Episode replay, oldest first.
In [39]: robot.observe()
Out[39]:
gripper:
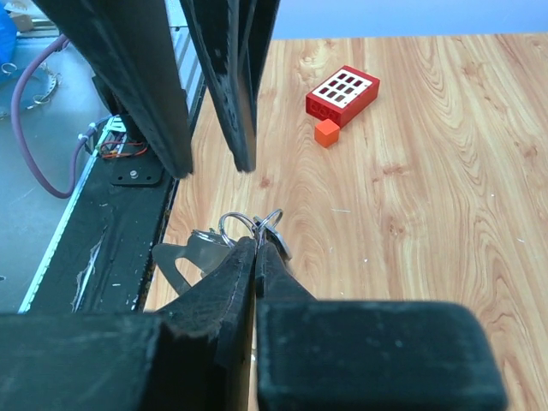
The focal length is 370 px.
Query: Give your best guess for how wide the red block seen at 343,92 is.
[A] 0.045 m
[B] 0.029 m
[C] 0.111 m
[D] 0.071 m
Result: [D] 0.071 m
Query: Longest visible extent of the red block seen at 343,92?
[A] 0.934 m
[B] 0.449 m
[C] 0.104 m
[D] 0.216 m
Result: [C] 0.104 m
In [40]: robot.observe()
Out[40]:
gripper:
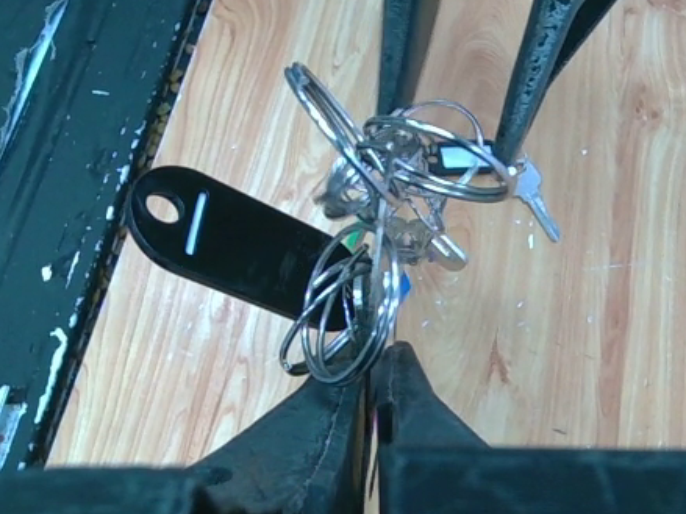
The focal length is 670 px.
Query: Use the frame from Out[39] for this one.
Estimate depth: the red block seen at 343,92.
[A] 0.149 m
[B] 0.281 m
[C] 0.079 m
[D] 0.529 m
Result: [D] 0.529 m
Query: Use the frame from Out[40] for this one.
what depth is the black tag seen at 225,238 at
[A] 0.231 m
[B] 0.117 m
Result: [B] 0.117 m
